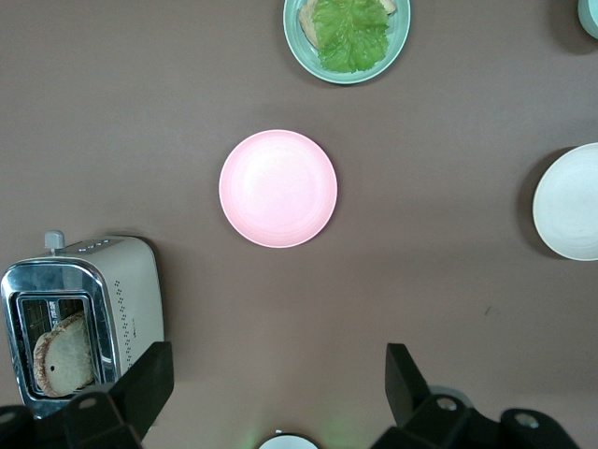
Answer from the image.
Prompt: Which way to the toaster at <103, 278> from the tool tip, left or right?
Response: left

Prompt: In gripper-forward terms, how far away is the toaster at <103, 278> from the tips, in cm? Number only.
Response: 32.0

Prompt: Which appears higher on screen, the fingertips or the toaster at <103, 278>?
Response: the toaster at <103, 278>

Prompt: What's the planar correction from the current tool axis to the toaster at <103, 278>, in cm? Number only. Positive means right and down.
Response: (-25.9, 3.3)

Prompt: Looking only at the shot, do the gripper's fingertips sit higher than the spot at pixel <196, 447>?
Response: yes

